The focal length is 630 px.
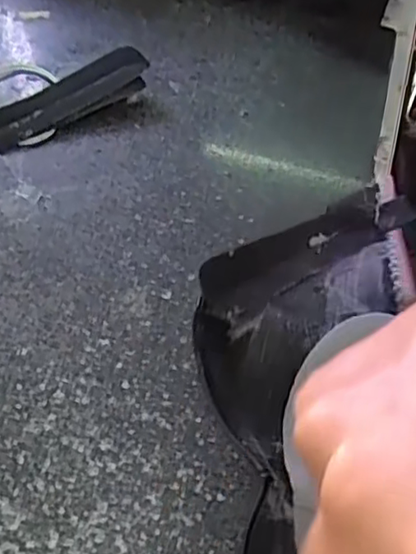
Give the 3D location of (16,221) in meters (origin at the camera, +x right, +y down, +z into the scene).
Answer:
(-0.094, -0.027, 0.307)

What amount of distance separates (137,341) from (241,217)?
0.274ft

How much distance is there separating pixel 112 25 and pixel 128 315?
205 millimetres

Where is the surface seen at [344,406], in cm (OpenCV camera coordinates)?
(3.0, 2.8, 13.7)

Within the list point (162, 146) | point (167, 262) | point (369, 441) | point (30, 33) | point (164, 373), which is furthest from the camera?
point (30, 33)

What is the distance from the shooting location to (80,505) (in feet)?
0.780

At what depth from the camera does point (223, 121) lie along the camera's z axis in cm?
34.5

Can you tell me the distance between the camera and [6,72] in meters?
0.364

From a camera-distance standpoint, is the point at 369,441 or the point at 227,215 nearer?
the point at 369,441

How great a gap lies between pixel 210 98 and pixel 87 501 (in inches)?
8.87

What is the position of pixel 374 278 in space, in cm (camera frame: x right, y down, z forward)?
(7.7, 0.1, 29.1)

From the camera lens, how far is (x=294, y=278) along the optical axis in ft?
0.878

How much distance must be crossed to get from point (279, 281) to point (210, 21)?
208 millimetres

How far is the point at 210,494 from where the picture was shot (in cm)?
24.1

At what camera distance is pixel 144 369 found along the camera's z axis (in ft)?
0.878

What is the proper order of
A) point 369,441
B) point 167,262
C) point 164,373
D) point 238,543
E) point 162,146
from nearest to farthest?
point 369,441, point 238,543, point 164,373, point 167,262, point 162,146

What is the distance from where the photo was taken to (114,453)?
249 mm

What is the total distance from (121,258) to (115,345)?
4.5 cm

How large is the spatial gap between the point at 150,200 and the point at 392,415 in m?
0.213

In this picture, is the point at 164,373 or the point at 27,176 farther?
the point at 27,176

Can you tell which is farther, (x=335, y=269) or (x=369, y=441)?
(x=335, y=269)

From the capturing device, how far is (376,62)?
0.380 meters

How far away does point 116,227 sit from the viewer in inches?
12.09
